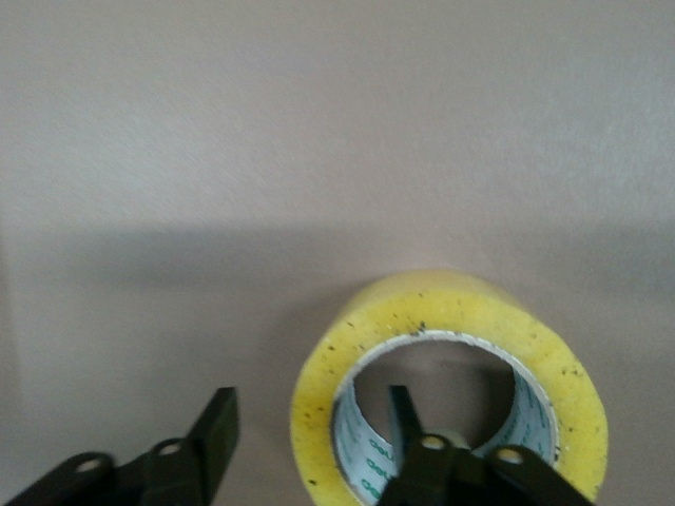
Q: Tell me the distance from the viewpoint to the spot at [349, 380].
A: The camera is 14.9 cm from the spot at [349, 380].
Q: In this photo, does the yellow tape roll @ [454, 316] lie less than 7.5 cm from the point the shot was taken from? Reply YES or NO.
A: NO
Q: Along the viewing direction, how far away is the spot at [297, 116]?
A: The depth is 18.9 cm.
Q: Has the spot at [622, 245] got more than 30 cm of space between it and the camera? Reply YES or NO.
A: NO
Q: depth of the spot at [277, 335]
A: The spot at [277, 335] sits about 19.9 cm away.
